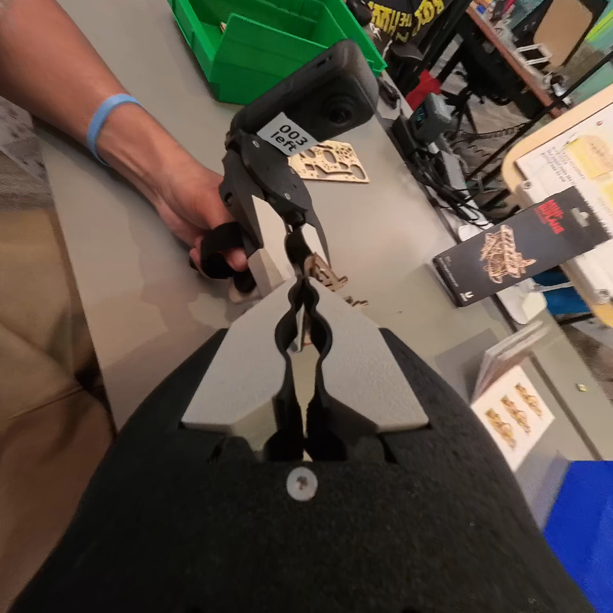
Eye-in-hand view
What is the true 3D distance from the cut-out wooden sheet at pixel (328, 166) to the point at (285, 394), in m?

0.442

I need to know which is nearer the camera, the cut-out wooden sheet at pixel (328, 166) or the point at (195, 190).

point at (195, 190)

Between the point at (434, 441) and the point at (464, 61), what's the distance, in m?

3.281

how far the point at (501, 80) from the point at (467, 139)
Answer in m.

0.496

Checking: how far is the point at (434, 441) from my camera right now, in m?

0.060

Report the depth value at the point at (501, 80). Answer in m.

1.882

